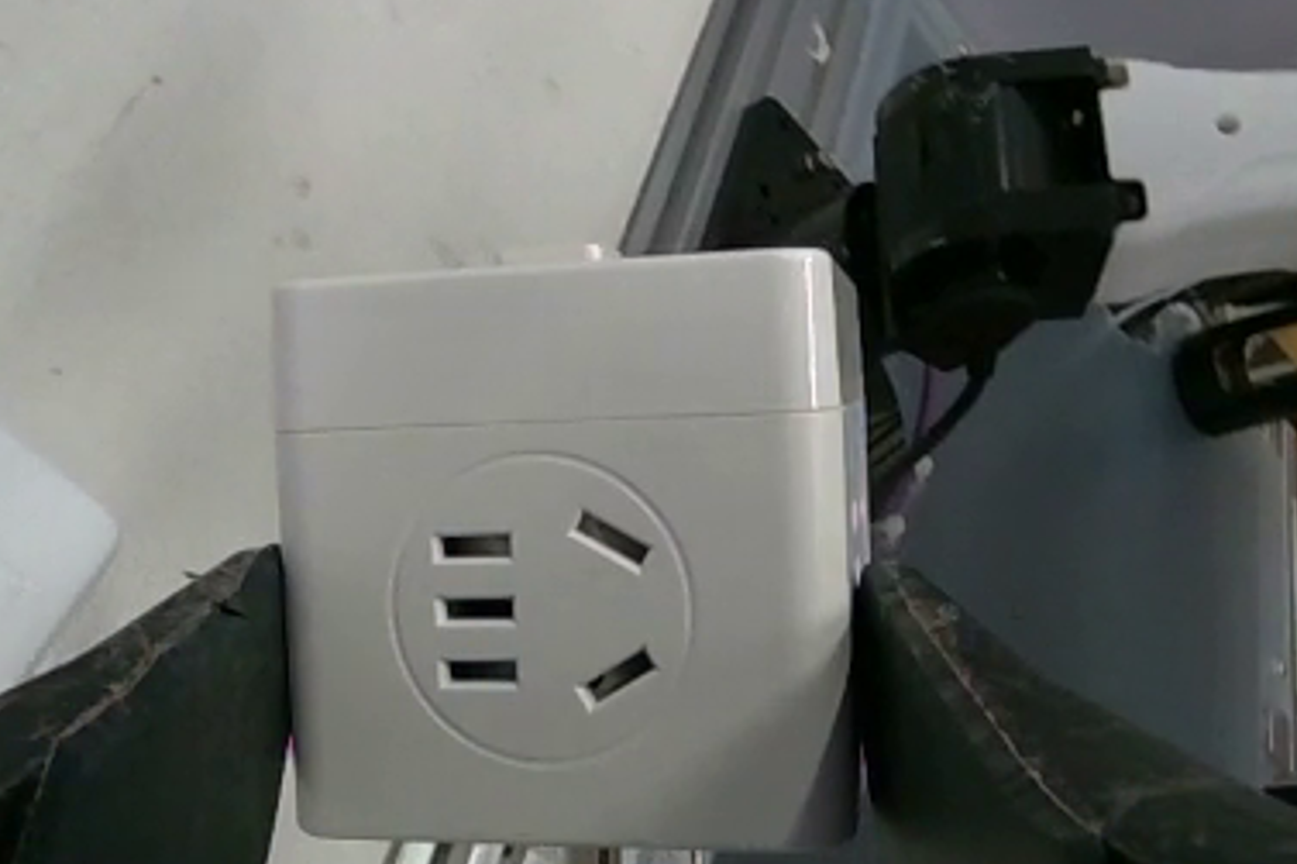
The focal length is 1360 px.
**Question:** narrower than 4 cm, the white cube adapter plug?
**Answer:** no

